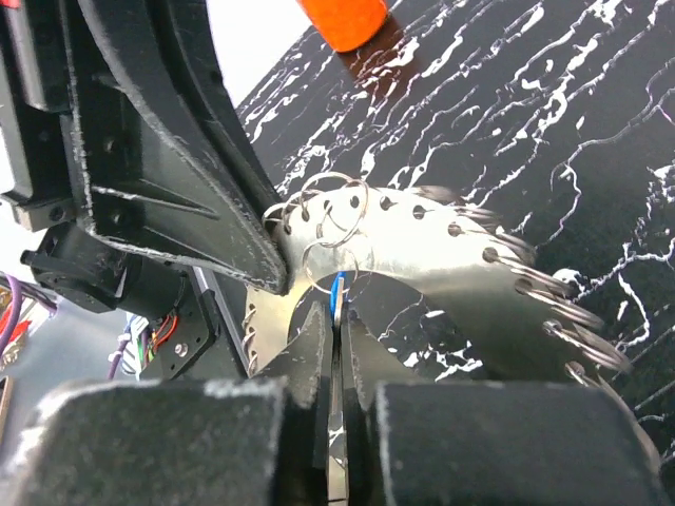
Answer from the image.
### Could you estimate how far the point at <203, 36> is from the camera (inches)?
around 6.1in

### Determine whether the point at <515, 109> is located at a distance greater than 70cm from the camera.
no

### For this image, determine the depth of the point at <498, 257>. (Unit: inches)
around 4.0in

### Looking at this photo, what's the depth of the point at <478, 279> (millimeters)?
around 106mm

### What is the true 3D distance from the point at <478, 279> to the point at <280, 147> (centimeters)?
around 43.7cm

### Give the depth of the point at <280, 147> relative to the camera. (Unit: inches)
around 19.9in

